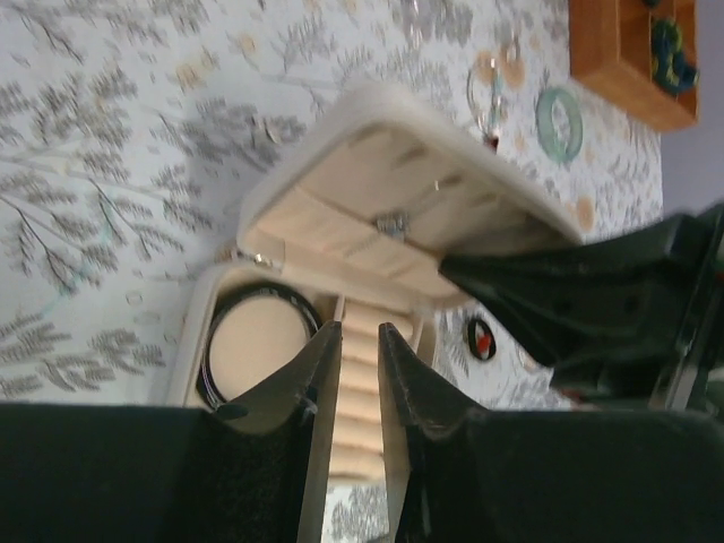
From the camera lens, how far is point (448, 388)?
9.1cm

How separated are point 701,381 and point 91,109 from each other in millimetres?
264

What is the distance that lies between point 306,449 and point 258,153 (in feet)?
0.679

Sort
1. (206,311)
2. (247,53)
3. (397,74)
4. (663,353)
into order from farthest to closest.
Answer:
(397,74) → (247,53) → (206,311) → (663,353)

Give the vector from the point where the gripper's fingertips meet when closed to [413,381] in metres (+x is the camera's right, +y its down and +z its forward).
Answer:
(0.014, 0.004, -0.056)

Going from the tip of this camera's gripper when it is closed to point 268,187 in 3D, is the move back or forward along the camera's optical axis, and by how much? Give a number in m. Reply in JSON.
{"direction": "forward", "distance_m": 0.036}

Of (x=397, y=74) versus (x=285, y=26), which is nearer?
(x=285, y=26)

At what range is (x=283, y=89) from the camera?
25.6cm

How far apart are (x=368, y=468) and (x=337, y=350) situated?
5.95 inches

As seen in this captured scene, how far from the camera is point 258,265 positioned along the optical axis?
21.9 cm

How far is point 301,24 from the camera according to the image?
0.265m

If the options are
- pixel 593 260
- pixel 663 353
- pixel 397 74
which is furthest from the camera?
pixel 397 74

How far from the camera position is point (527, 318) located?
0.217 metres

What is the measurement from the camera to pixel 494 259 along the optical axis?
0.221m

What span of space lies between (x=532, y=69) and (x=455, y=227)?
292mm

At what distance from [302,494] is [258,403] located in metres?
0.019

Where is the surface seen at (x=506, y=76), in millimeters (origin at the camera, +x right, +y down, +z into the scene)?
(129, -183, 397)

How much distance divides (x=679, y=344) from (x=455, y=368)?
0.681 ft

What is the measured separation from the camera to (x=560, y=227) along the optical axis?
0.696ft

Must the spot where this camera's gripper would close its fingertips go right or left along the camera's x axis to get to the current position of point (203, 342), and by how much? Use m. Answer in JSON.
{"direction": "left", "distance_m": 0.069}

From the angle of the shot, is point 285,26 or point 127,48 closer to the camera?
point 127,48

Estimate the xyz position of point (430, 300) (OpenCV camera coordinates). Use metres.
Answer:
(0.043, 0.015, 0.287)

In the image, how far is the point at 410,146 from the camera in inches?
6.43

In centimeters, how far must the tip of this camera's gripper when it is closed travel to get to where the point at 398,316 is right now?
12.5

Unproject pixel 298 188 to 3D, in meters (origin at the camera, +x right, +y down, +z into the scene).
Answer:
(-0.028, -0.037, 0.183)

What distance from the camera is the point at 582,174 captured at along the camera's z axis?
1.573 feet

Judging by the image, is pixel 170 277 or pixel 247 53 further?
pixel 247 53
